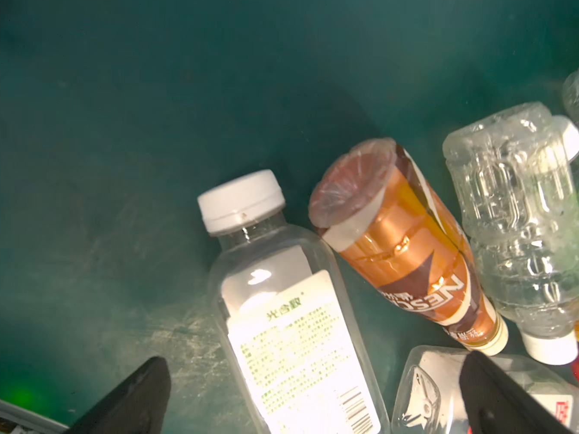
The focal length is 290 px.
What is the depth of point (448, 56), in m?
0.21
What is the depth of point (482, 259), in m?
0.18
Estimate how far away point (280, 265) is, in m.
0.14
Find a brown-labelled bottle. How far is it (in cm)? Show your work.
Location: (409, 248)
Edges: (374, 286), (459, 226)
Apparent size = √((459 − 374)² + (286 − 226)²) = 104 px
Actual size ≈ 5.3 cm
Depth = focal length × actual size ÷ apparent size = 290 × 5.3 ÷ 104 = 14.8 cm
